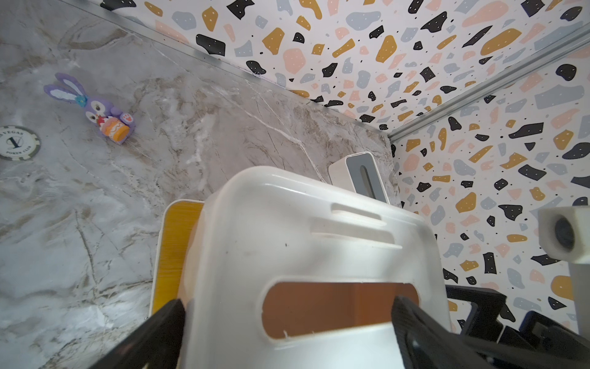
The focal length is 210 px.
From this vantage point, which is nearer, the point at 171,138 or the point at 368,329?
the point at 368,329

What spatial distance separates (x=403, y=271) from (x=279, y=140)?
0.375m

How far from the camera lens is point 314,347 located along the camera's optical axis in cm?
10.1

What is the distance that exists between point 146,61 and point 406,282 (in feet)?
1.529

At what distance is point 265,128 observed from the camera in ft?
1.483

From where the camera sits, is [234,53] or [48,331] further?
[234,53]

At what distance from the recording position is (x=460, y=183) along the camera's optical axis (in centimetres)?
60.7

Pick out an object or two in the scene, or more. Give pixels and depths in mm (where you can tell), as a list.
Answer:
- white box (287, 229): 105 mm
- poker chip (17, 142)
- grey-lidded box (363, 175): 512 mm
- purple bunny toy (102, 111): 278 mm

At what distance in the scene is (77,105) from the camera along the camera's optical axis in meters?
0.284

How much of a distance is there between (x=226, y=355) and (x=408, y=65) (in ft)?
2.004

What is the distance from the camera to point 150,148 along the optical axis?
322 mm

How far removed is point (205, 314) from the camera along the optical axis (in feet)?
0.270

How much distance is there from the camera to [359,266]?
0.127m

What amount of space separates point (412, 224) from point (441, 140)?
64.4 cm

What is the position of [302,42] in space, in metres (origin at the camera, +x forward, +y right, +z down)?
(0.423, 0.022, -0.286)

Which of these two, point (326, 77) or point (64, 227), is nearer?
point (64, 227)

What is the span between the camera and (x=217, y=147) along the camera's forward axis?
38.2 cm

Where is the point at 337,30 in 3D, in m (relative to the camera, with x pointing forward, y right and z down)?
(0.407, 0.090, -0.297)
